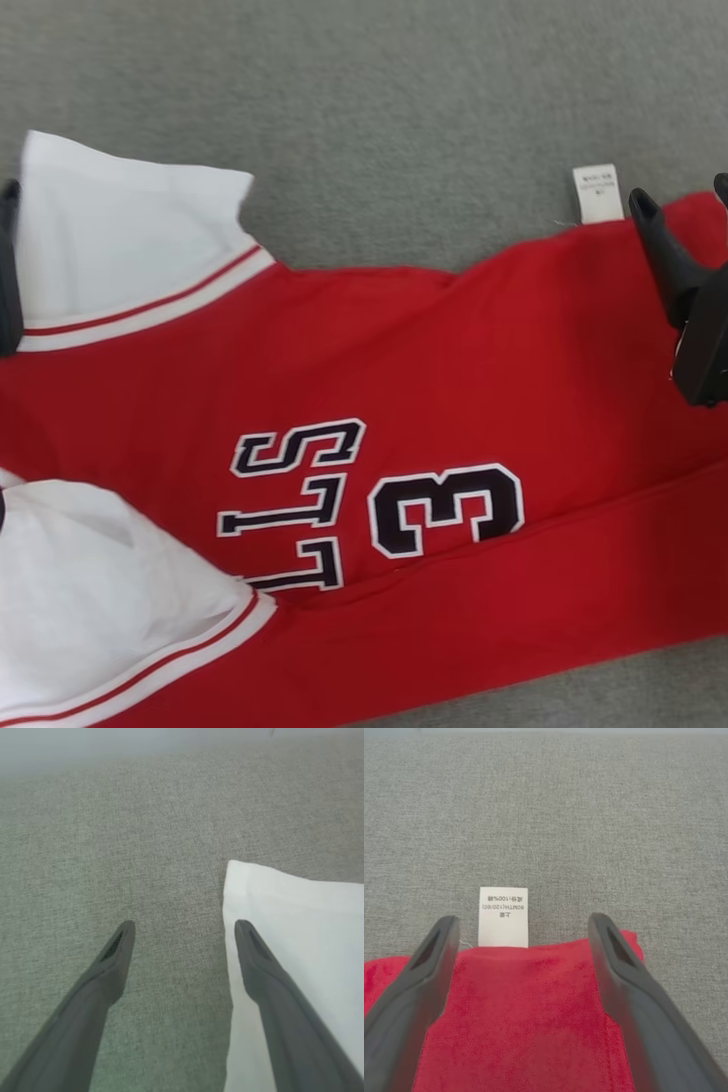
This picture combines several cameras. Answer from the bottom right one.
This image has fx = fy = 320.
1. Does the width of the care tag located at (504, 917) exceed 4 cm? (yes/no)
No.
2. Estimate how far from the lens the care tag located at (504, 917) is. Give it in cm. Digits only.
17.5
